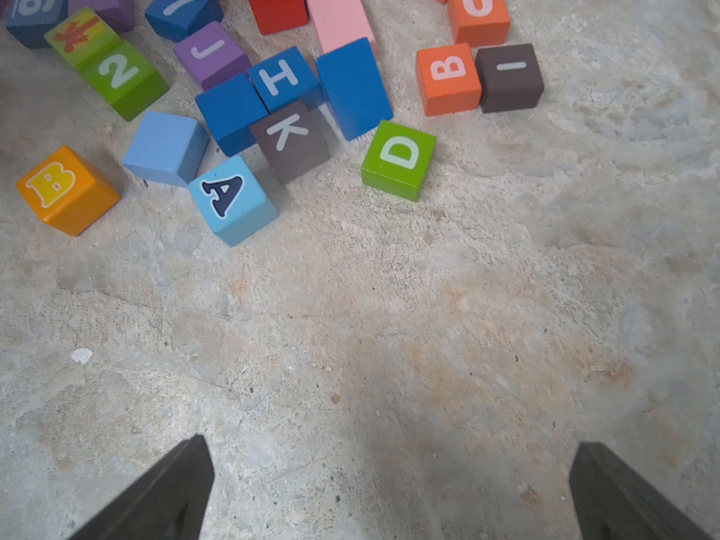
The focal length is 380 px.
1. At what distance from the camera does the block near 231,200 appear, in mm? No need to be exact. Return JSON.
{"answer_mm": 180}
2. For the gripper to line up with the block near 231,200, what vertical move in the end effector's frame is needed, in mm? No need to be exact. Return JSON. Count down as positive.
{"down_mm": -24}
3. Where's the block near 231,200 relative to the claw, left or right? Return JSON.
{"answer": "left"}
